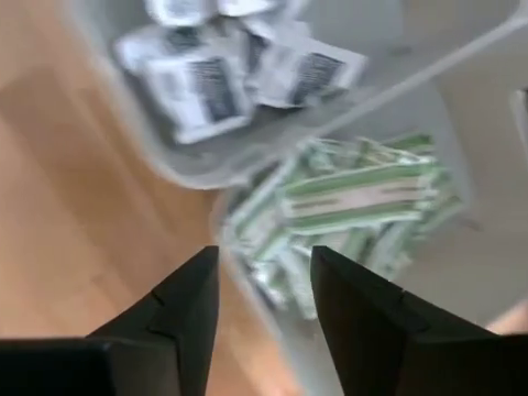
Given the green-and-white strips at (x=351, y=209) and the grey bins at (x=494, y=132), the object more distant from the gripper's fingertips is the grey bins.
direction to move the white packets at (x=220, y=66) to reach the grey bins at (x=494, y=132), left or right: right
